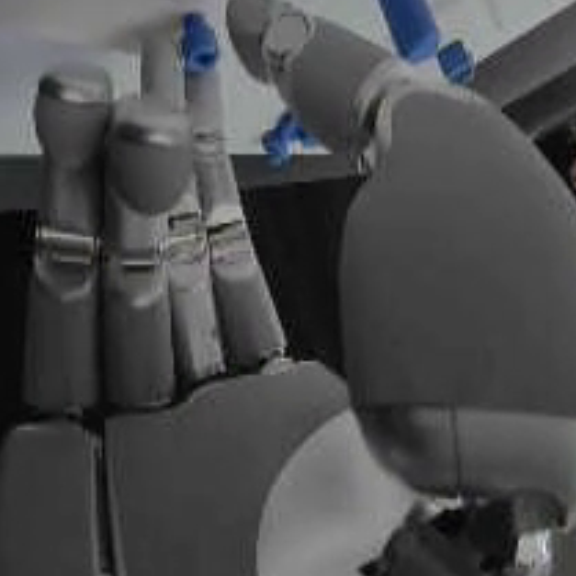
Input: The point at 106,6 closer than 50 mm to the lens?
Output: No
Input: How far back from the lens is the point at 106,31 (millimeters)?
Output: Approx. 109 mm
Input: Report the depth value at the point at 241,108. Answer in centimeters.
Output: Approx. 22.1 cm
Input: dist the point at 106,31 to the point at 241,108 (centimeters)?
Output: Approx. 12.0 cm
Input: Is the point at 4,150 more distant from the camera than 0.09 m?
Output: Yes
